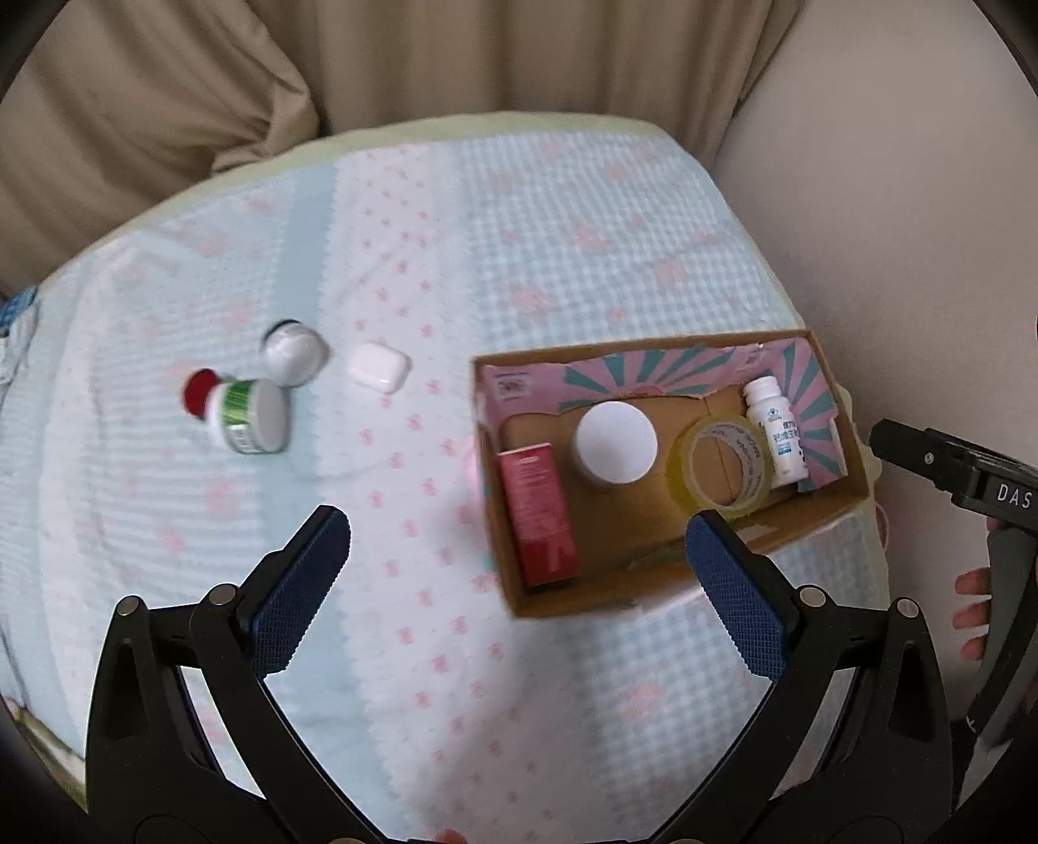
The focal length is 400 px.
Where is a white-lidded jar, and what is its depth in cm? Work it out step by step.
Location: (614, 446)
Opposite edges: (603, 403), (624, 484)
Apparent size = sqrt((624 - 603)^2 + (484 - 403)^2) = 84 px
Physical size ≈ 6.8 cm
Depth = focal length * physical size / apparent size = 400 * 6.8 / 84 = 32.4 cm
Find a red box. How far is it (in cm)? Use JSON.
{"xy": [531, 482], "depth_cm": 28.4}
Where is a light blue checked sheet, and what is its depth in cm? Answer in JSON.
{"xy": [445, 710], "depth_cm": 25.3}
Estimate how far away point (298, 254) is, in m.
0.426
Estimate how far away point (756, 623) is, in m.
0.064
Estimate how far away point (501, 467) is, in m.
0.285
